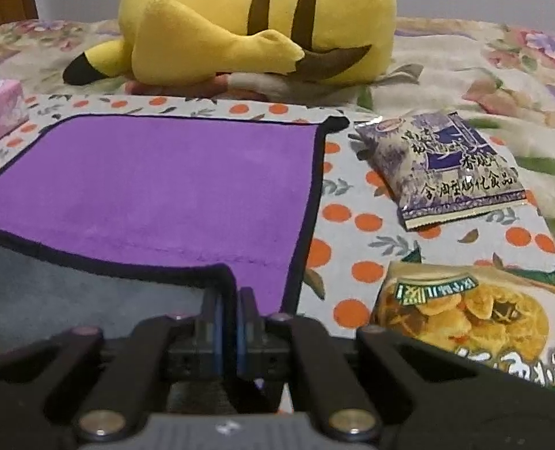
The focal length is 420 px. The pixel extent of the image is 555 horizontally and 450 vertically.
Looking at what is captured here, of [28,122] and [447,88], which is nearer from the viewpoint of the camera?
[28,122]

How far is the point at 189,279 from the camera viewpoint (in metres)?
0.161

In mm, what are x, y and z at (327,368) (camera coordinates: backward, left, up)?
(-75, -10, -27)

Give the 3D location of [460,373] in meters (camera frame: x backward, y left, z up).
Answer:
(-0.073, -0.035, -0.029)

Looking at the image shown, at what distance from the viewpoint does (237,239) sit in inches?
10.87

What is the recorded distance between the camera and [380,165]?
1.103 feet

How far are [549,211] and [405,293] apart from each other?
21.7cm

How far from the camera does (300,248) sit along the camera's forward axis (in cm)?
27.1

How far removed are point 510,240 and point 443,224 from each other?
0.177ft

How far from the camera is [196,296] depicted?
15.9 cm

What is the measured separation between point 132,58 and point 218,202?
29.4 centimetres

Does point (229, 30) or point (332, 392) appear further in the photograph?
point (229, 30)

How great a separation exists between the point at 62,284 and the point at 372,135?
0.267 metres

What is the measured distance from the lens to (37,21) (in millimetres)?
827

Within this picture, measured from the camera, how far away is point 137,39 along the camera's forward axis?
0.451 meters

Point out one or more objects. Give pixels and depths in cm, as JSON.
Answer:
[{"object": "green snack bag", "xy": [515, 320], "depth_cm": 17.7}]

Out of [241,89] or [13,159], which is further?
[241,89]

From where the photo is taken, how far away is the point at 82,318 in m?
0.157
